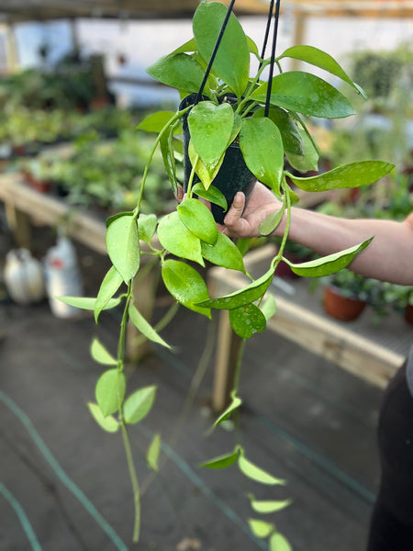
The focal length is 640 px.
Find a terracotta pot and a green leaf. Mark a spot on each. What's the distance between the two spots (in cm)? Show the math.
Terracotta pot: pixel (341, 305), depth: about 180.1 cm
Green leaf: pixel (345, 176), depth: about 89.2 cm
Gap in the image plane: about 29.0 cm
Depth gap = 180.1 - 89.2 = 90.9 cm
Distance = sqrt(gap in the image plane^2 + depth gap^2) = sqrt(29.0^2 + 90.9^2) = 95.4 cm
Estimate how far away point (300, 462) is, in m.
2.07
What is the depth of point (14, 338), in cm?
262.2
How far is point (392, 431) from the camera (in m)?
1.22
